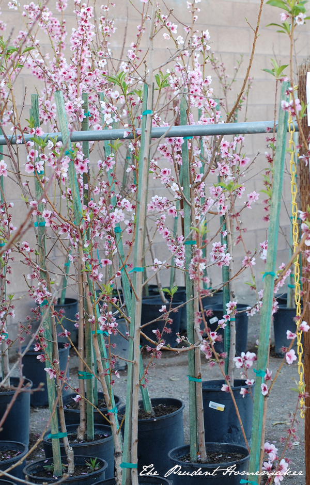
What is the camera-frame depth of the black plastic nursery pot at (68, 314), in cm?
403.1
